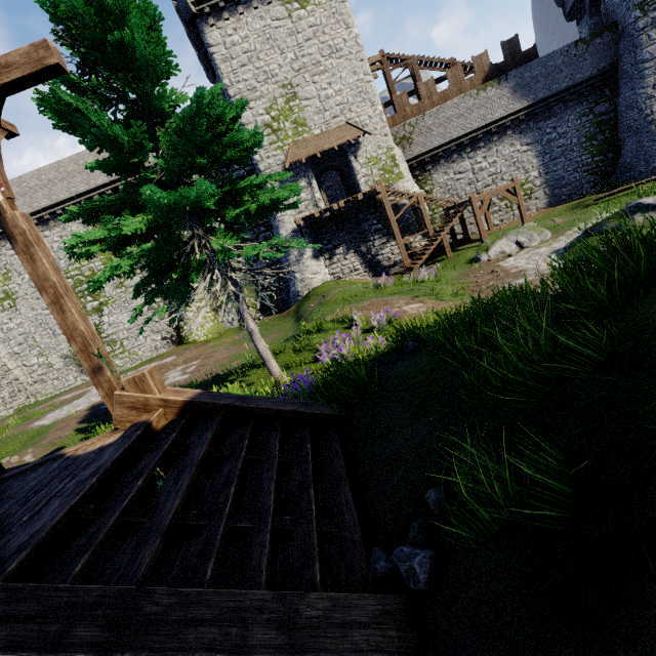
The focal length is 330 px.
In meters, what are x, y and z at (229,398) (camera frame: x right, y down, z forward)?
(-1.41, 1.00, 4.68)

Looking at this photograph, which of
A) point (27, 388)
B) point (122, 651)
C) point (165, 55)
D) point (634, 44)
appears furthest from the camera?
point (27, 388)

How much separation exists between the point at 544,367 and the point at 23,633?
12.1ft

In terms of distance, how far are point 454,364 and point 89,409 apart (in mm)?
19649

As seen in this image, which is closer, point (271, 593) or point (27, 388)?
point (271, 593)

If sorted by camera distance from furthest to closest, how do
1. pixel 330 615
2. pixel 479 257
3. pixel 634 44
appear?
pixel 634 44 → pixel 479 257 → pixel 330 615

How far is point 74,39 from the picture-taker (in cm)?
687

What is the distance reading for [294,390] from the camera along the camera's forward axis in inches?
243

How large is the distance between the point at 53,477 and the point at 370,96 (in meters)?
26.8

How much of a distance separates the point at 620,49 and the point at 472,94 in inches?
354

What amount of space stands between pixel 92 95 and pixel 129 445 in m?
8.04

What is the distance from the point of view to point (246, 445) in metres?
3.89

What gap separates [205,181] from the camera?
562 cm

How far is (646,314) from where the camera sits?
244 cm

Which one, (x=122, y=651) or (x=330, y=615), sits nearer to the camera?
(x=122, y=651)

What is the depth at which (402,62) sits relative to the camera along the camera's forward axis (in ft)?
85.5

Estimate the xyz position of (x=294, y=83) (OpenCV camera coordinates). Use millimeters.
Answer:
(-2258, -16572, 22234)

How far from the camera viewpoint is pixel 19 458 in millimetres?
12062

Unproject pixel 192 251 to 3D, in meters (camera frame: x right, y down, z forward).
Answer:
(-3.46, -1.95, 8.37)

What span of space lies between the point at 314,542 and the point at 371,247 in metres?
23.5

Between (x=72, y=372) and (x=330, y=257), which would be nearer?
(x=330, y=257)

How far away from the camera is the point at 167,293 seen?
7953mm

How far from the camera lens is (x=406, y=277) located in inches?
713
